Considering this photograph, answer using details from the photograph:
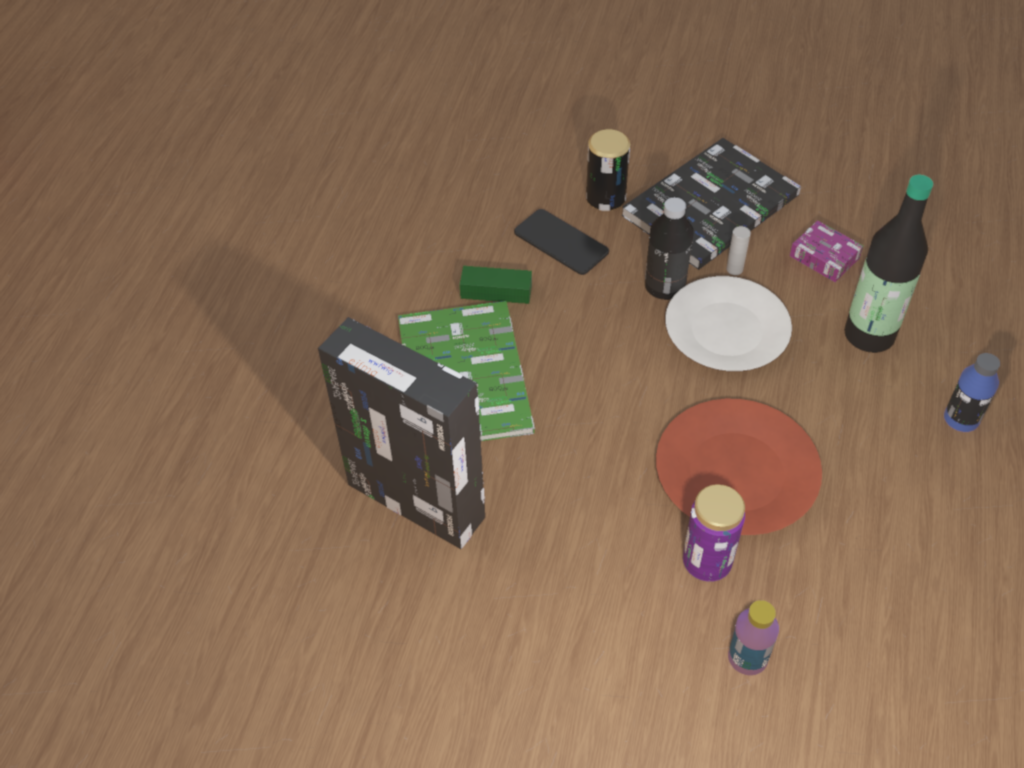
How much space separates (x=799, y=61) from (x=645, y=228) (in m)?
0.54

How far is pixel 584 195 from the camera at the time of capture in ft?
6.48

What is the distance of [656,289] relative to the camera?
1819 mm

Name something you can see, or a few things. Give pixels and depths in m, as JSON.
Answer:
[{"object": "block", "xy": [496, 284], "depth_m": 1.810}, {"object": "box", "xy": [826, 251], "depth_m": 1.849}]

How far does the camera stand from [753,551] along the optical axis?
1.56m

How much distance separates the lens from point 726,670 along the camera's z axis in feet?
4.78

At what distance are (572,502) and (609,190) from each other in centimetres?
56.4

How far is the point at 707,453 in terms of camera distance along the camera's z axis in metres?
1.65

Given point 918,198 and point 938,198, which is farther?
point 938,198

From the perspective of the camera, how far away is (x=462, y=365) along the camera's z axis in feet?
5.71

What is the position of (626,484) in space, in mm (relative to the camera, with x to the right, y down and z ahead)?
(156, 137, 1624)

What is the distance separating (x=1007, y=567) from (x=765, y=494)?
1.042 ft

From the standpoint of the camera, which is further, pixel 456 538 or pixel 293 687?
pixel 456 538

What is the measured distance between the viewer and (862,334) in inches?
68.49

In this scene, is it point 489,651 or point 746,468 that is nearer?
point 489,651

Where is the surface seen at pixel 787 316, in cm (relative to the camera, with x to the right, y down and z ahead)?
(41.1, -10.1, 178.1)

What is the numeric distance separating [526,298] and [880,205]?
61.7cm

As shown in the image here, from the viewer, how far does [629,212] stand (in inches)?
75.87
